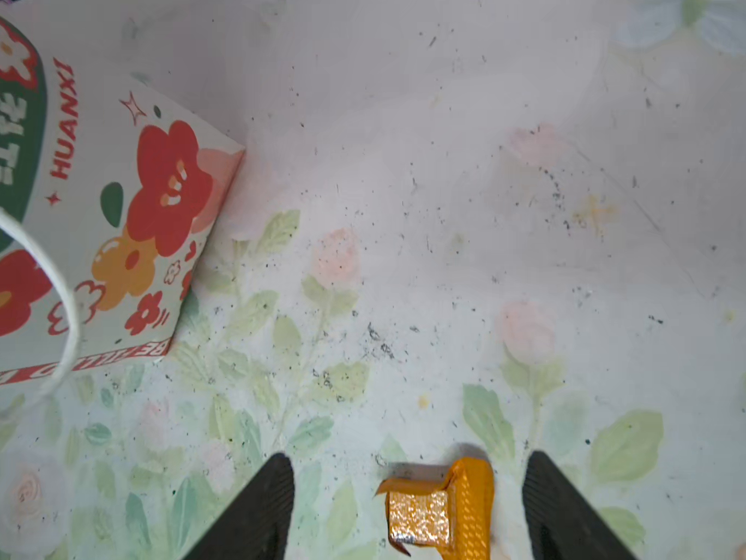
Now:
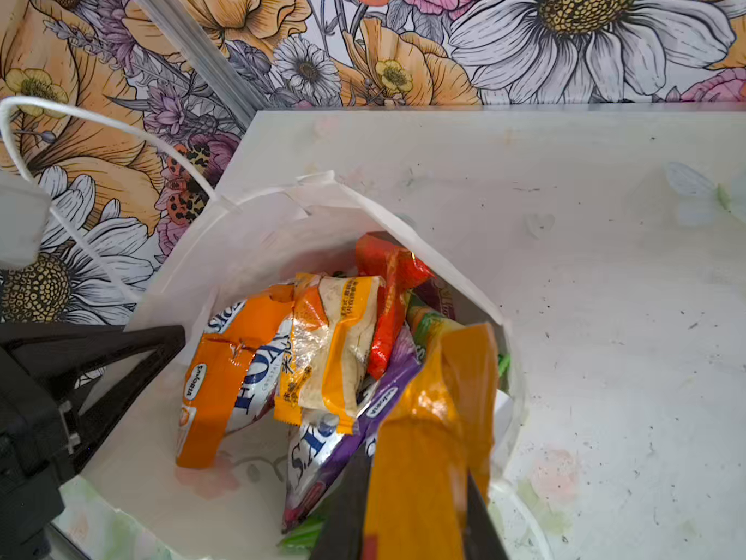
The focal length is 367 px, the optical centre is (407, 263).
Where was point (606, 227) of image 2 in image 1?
out of view
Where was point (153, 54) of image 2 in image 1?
out of view
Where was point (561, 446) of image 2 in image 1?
[335, 227]
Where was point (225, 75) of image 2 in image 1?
out of view
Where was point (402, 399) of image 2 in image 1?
moved
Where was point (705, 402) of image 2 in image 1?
[454, 113]
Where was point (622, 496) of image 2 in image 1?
[397, 243]
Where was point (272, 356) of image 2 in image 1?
out of view
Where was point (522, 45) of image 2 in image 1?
out of view
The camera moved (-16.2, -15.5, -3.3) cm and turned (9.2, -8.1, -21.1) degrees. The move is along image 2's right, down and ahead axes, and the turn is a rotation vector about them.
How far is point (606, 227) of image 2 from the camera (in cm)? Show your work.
Same point in image 1: out of view, so can't triangulate
Depth ≈ 42.6 cm
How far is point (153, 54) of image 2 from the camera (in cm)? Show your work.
Same point in image 1: out of view, so can't triangulate
Depth ≈ 61.4 cm
